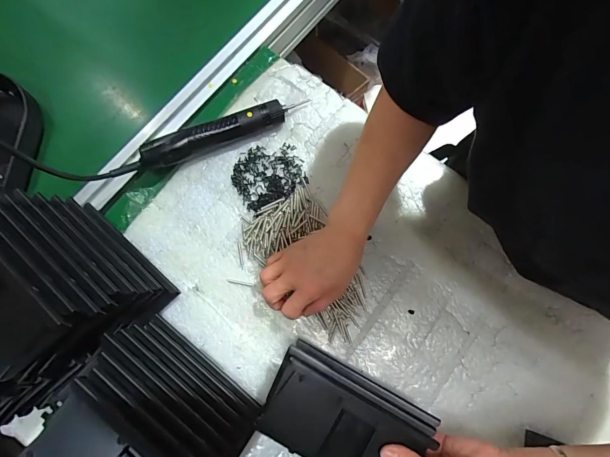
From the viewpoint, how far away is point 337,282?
37.9 centimetres

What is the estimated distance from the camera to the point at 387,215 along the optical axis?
0.449m

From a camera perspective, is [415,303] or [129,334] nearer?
[129,334]

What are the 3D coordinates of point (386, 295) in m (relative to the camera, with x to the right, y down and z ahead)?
(0.104, 0.086, 0.430)

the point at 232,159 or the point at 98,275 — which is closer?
the point at 98,275

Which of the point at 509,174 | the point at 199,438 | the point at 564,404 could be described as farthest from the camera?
the point at 564,404

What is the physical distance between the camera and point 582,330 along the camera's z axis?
0.423m

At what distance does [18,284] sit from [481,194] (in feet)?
1.458

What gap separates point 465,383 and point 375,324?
12.8 cm

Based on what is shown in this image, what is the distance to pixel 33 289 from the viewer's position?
28.6 cm

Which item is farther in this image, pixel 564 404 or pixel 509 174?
pixel 564 404

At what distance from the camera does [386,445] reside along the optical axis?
1.084ft

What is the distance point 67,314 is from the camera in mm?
287

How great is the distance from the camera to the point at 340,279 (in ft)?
1.241

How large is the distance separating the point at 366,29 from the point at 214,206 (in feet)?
4.316

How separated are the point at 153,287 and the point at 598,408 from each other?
0.547m

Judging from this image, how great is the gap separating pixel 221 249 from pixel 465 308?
324 millimetres

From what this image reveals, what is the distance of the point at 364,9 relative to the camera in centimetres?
130.1

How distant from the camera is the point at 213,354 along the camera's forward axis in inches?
16.35

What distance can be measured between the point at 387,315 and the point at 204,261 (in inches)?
9.64

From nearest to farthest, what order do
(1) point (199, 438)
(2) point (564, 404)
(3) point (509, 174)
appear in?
(1) point (199, 438), (3) point (509, 174), (2) point (564, 404)

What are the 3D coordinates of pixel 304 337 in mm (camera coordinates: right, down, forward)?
(-1, 135, 416)

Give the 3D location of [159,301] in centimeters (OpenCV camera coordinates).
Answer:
(-17.8, 9.0, 41.1)
